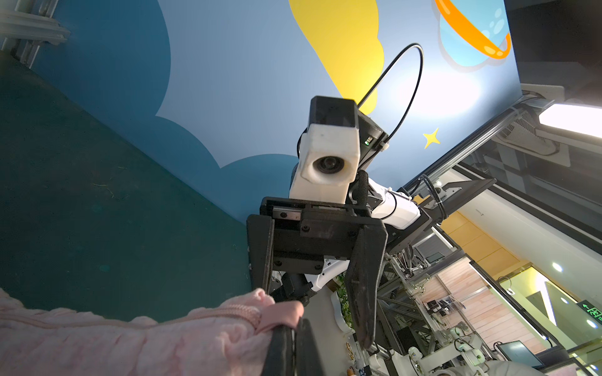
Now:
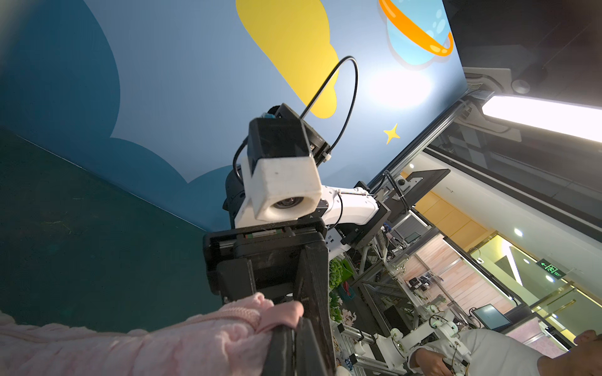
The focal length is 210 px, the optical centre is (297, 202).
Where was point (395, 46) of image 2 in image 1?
[446, 46]
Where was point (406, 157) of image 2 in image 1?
[442, 166]
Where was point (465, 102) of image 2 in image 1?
[518, 111]
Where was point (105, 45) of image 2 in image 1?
[164, 27]
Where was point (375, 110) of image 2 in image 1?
[419, 112]
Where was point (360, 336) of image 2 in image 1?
[376, 349]
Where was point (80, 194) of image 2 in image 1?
[125, 163]
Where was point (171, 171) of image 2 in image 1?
[206, 154]
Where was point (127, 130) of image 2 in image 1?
[172, 111]
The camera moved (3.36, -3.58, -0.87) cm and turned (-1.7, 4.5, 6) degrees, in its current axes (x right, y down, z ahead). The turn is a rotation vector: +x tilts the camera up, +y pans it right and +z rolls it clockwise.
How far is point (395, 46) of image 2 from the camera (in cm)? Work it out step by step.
In image 1: (446, 46)
Lens distortion: small, but non-square pixels can throw off triangulation
Depth by eye ≈ 55.7 cm
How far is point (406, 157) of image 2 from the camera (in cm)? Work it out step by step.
In image 1: (442, 166)
Lens distortion: small
With the camera's turn undone = (442, 166) rotated by (1.7, -4.5, -6) degrees = (415, 148)
Disparity in x = 415 - 406 = 9 px, too small to triangulate
Depth by eye ≈ 71.3 cm
